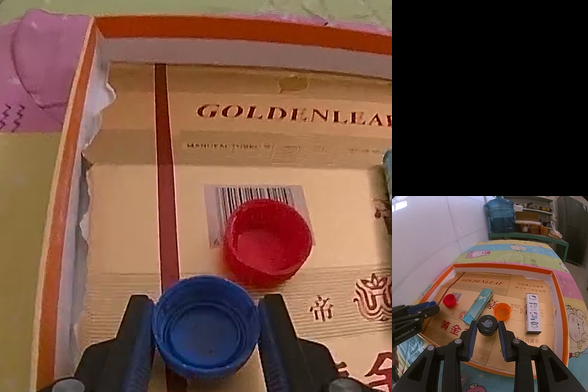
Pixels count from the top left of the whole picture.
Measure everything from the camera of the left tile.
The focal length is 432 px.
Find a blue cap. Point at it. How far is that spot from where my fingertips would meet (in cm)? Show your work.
Where the fingertips would meet: at (206, 308), depth ≈ 13.1 cm
Blue cap: at (207, 327), depth ≈ 12.7 cm
Ahead = object depth − fingertip depth = 12.7 − 13.1 = -0.4 cm
Right of the fingertips ≈ 0.0 cm
Down from the fingertips ≈ 0.5 cm
Total distance = √(ahead² + right² + down²) = √((-0.4)² + 0.0² + 0.5²) = 0.6 cm
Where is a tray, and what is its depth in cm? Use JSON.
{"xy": [284, 31], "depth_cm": 22.6}
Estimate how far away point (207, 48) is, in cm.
22.9
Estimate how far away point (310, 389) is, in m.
0.080
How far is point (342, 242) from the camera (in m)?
0.165
